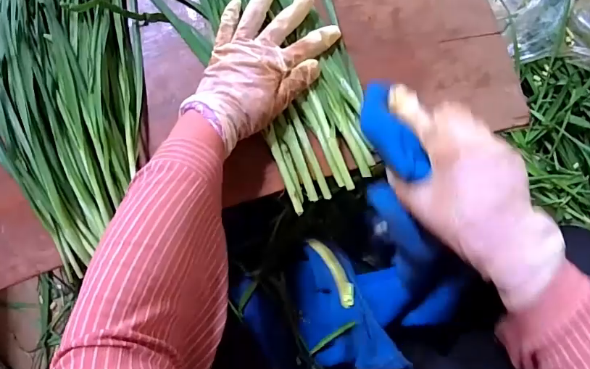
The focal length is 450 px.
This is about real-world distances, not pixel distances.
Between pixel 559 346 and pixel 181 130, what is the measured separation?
0.335 metres

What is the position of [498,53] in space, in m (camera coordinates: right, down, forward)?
(0.222, -0.155, 0.449)

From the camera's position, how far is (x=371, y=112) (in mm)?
348

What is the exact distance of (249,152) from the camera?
1.466ft

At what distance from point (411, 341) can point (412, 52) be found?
33.4 centimetres

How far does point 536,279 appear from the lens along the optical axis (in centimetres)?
25.2

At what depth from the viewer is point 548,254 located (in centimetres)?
25.5

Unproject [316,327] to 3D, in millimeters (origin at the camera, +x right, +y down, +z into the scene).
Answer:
(25, 171, 516)

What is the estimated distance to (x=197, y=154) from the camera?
0.347 m

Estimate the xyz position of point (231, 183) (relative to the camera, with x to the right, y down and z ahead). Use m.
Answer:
(-0.064, -0.001, 0.450)

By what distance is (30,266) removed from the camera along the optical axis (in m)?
0.434

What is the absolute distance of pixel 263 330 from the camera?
0.542 meters

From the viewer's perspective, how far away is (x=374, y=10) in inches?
18.13

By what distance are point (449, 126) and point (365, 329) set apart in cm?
28.6

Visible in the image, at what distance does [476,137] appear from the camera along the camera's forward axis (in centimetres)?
30.0
